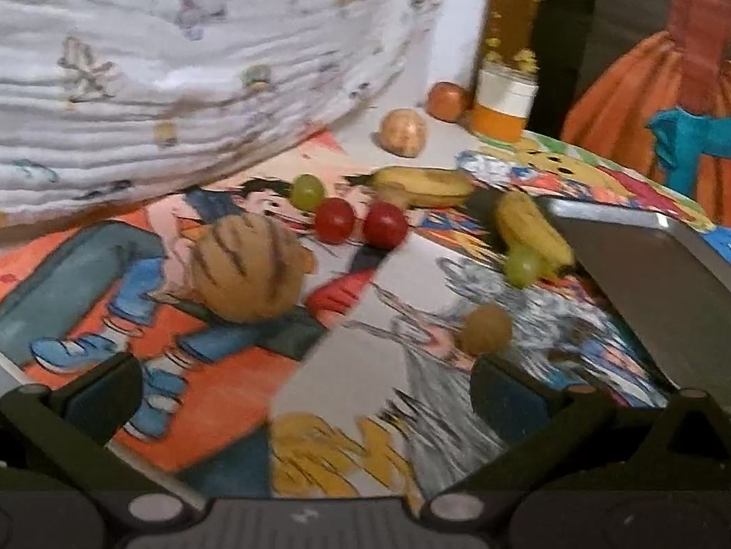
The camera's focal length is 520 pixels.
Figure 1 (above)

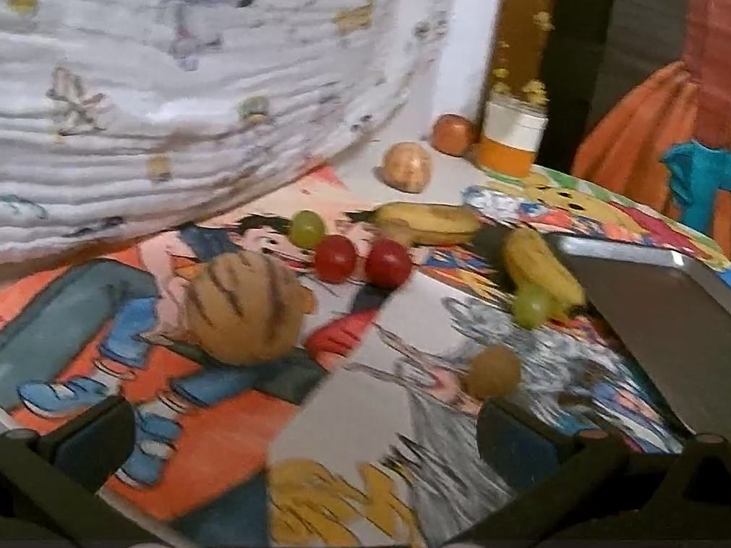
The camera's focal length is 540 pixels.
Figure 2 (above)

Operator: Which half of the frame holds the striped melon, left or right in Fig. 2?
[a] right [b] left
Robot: b
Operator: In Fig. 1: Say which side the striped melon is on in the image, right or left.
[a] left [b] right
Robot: a
